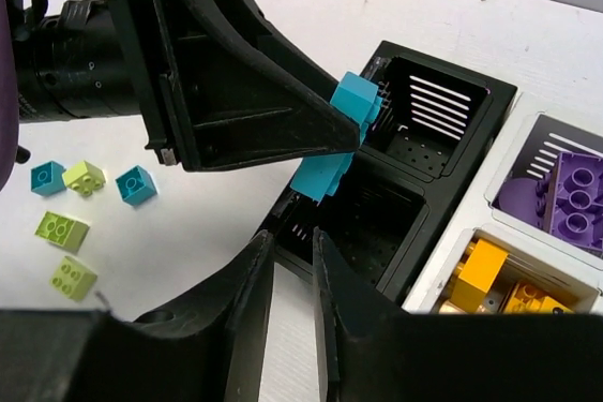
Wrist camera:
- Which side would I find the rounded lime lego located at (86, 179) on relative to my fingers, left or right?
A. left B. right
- A
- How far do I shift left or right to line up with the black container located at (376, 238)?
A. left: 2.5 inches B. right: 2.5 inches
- B
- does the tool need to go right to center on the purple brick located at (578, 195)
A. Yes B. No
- A
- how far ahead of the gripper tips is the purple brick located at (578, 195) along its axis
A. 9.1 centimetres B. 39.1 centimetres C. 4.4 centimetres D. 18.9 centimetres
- A
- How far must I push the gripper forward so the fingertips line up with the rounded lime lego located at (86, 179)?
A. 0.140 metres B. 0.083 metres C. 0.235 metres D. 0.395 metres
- C
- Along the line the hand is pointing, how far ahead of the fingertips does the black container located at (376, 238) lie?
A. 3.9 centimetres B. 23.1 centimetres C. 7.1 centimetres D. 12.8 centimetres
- D
